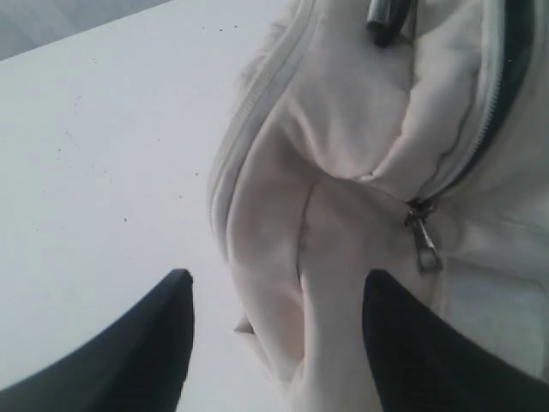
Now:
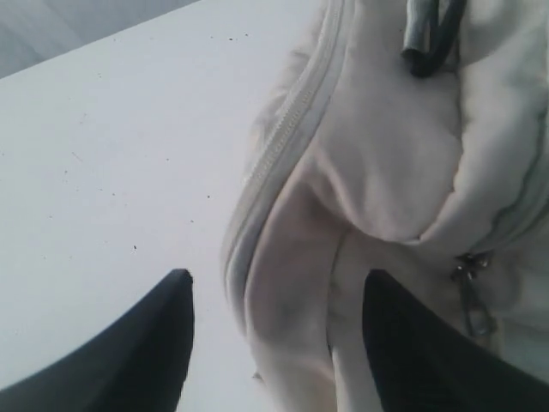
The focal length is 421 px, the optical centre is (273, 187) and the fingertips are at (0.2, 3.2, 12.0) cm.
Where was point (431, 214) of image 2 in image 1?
[381, 153]
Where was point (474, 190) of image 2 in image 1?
[418, 133]
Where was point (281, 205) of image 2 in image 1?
[259, 143]
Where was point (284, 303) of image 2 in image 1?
[261, 234]
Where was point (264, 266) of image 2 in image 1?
[244, 199]
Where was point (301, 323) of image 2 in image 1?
[275, 253]
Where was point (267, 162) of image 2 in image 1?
[247, 106]
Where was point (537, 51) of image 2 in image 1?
[474, 24]
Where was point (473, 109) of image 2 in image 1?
[422, 70]
